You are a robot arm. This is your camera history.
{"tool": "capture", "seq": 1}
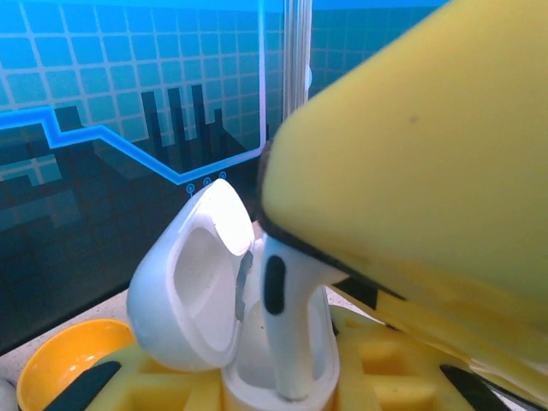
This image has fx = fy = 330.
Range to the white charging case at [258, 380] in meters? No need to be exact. Relative to the camera, the white charging case at [258, 380] sits at a depth of 0.06 m.
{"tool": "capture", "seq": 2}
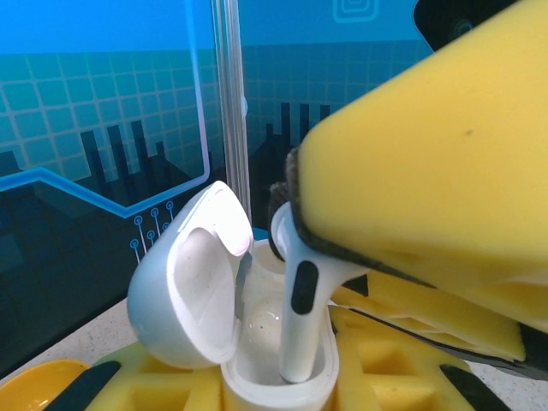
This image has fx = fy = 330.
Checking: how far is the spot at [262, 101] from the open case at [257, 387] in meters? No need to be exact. Between the spot at [262, 101] and the open case at [257, 387], the distance is 0.68 m.
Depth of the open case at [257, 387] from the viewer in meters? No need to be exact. In camera coordinates, the open case at [257, 387] has a depth of 0.05 m.
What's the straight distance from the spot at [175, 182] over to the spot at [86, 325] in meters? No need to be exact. Between the spot at [175, 182] and the spot at [86, 325], the distance is 0.29 m.
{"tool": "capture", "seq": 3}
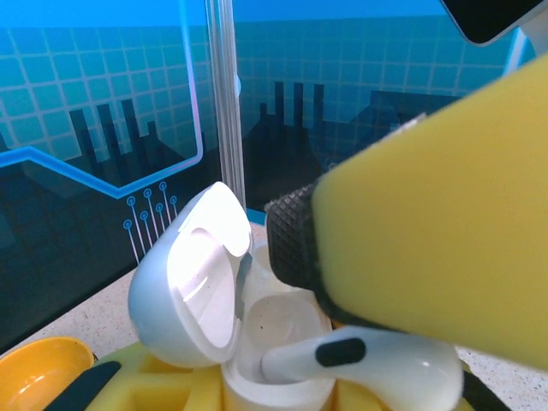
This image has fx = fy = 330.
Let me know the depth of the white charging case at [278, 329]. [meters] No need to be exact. The white charging case at [278, 329] has a depth from the camera of 0.07 m.
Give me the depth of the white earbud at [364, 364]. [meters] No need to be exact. Seen from the camera, the white earbud at [364, 364] lies at a depth of 0.05 m.
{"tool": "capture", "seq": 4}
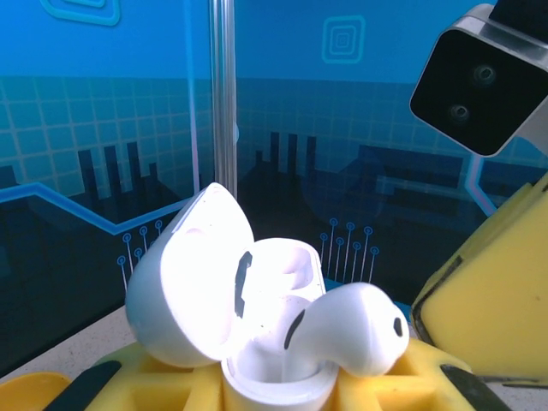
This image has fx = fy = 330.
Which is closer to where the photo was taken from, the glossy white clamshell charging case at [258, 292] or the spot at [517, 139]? Out of the glossy white clamshell charging case at [258, 292] and the spot at [517, 139], closest to the camera is the glossy white clamshell charging case at [258, 292].
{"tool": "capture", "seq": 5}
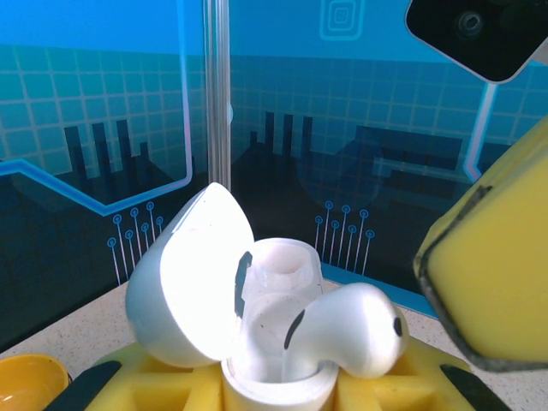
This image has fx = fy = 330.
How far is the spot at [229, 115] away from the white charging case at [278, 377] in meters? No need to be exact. Measured in 3D, the distance from the spot at [229, 115] to the white charging case at [278, 377] is 0.72 m.
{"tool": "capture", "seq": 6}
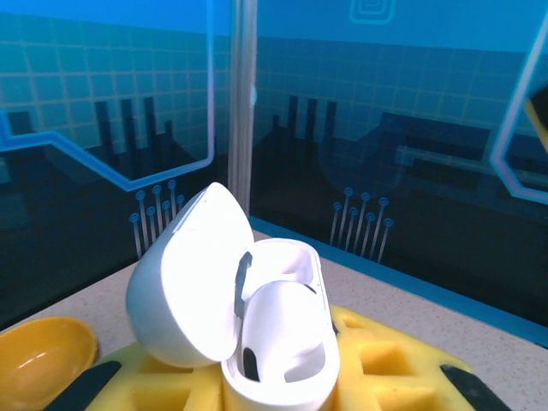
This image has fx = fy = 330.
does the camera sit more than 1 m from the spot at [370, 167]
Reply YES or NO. NO
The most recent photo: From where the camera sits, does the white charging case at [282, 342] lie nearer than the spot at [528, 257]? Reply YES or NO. YES
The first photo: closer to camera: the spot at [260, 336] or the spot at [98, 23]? Between the spot at [260, 336] and the spot at [98, 23], the one closer to the camera is the spot at [260, 336].
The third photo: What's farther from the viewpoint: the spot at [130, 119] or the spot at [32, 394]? Seen from the camera, of the spot at [130, 119] and the spot at [32, 394] the further one is the spot at [130, 119].
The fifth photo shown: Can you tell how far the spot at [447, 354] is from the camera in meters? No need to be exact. The spot at [447, 354] appears at a camera distance of 0.06 m.
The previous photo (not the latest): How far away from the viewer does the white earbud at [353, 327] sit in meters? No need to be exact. The estimated depth of the white earbud at [353, 327] from the camera is 0.05 m.
